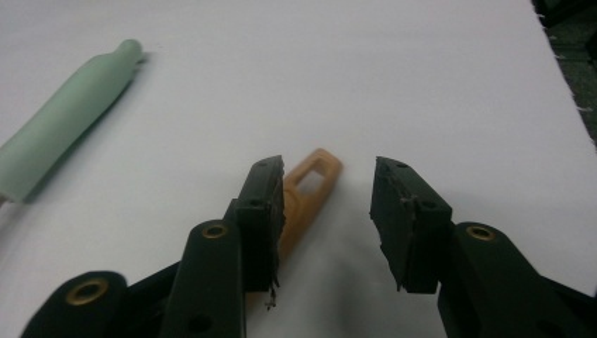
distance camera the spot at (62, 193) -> ~16 centimetres
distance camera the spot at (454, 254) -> ~7 centimetres
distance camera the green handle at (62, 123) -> ~17 centimetres
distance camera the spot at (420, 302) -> ~12 centimetres
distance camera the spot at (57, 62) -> ~23 centimetres
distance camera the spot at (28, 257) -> ~14 centimetres
